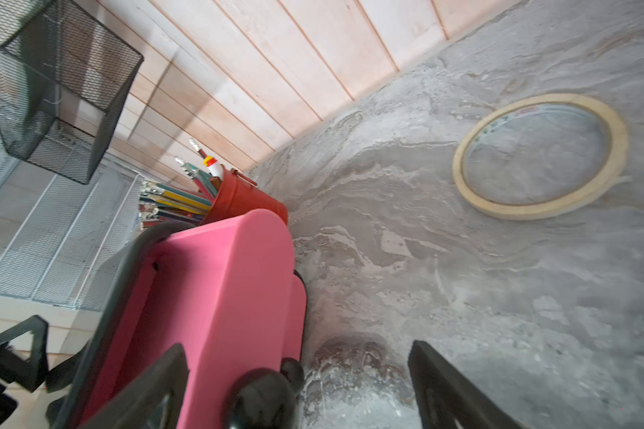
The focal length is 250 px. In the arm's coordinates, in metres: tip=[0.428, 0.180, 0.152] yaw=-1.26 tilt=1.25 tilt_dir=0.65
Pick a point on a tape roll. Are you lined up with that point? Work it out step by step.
Tape roll: at (590, 191)
Spot straight below the gripper: (442, 383)
Offset right in the image ≈ 0.118 m
Offset up in the image ≈ 0.083 m
Image right, in the arm's axes = (cos(yaw), sin(yaw)) = (cos(-1.26), sin(-1.26)) = (0.306, -0.952)
Image up, in the arm's axes = (-sin(yaw), cos(yaw)) = (0.952, 0.306)
Move = offset right × image right + offset up × image up = 0.118 × (0.306, -0.952) + 0.083 × (0.952, 0.306) = (0.115, -0.087) m
New position = tip + move = (0.428, 0.180) + (0.115, -0.087) = (0.543, 0.093) m
Length of the move = √(0.115² + (-0.087)²) = 0.144 m
Lined up (within 0.02 m)? 0.144 ≥ 0.02, so no
